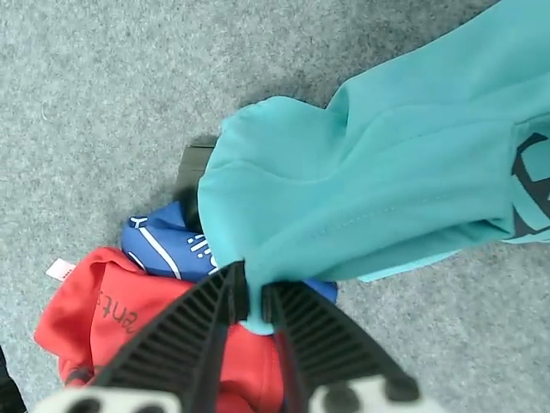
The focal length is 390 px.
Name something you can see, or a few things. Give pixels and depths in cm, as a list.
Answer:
- red shirt (94,317): 28.6 cm
- blue shirt (159,249): 26.2 cm

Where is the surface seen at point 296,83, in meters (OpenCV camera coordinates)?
(0.015, -0.084, 0.265)

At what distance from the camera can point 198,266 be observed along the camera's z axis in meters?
0.264

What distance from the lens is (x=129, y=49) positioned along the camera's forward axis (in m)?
0.307

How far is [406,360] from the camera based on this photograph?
0.864 ft

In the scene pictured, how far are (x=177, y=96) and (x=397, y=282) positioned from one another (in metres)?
0.210

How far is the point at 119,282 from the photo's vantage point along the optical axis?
0.273 m

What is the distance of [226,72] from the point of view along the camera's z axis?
280 mm

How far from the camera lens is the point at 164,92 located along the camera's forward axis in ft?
0.989

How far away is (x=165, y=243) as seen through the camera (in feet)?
0.855

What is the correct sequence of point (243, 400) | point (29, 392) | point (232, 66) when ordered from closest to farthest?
point (243, 400)
point (232, 66)
point (29, 392)

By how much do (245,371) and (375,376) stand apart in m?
0.185

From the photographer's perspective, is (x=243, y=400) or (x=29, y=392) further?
(x=29, y=392)

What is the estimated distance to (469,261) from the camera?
9.49 inches

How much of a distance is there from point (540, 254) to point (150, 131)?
0.281 metres

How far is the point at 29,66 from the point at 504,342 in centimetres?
42.9

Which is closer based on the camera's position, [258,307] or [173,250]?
[258,307]

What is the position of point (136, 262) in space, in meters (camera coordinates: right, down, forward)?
(-0.097, 0.039, 0.274)
